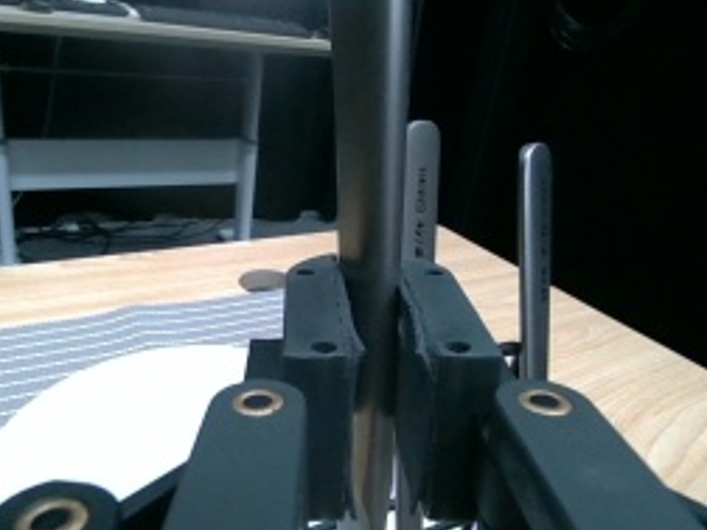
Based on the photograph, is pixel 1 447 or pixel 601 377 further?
pixel 601 377

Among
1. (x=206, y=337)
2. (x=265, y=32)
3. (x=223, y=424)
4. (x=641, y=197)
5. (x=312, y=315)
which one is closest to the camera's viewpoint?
(x=223, y=424)

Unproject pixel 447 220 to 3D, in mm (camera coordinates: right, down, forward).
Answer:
(233, -113, 1569)

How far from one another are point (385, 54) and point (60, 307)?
0.389 m

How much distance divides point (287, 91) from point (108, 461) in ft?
6.862

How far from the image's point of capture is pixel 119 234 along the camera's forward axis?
1990mm

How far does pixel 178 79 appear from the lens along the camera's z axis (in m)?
1.890

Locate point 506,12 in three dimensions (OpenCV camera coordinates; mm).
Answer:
(330, -551, 1367)

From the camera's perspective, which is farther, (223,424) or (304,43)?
(304,43)

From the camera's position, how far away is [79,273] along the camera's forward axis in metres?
0.454

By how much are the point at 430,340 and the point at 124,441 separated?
0.854ft

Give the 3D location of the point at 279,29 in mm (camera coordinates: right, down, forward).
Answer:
(-192, -601, 1552)

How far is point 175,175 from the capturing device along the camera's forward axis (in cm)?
183.6

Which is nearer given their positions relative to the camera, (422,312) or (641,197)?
(422,312)

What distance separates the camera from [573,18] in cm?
139.4

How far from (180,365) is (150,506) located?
294 mm

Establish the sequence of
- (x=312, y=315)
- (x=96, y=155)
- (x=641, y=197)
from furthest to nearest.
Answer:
1. (x=96, y=155)
2. (x=641, y=197)
3. (x=312, y=315)

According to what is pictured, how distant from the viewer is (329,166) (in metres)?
2.464

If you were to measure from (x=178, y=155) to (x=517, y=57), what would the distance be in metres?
1.004

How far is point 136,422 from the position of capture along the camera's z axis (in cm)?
30.9

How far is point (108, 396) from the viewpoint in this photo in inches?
12.35

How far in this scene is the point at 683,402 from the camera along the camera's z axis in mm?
429

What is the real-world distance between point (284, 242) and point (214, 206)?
1748 millimetres
